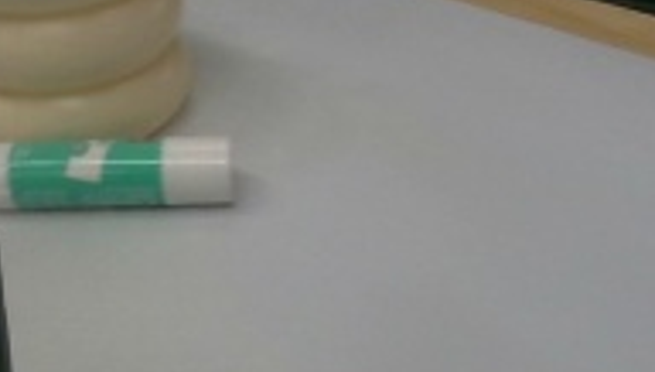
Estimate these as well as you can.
Between point (x=540, y=213) and point (x=578, y=342), the one that lies farther from the camera is point (x=540, y=213).
Of point (x=441, y=87) and point (x=417, y=250), the one sitting further away is point (x=441, y=87).
The depth of point (x=223, y=87) is thirty-six centimetres.
